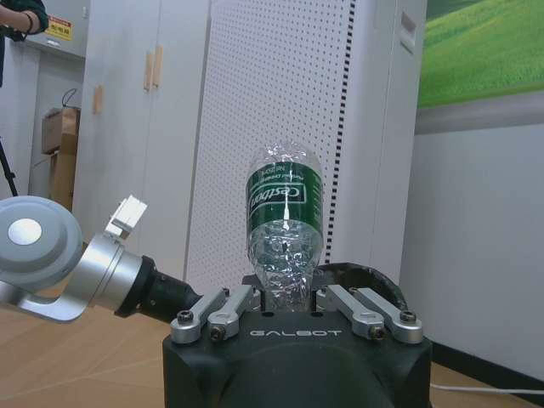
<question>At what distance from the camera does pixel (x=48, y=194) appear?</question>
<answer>2411 millimeters</answer>
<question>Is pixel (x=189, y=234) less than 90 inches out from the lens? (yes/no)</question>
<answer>yes</answer>
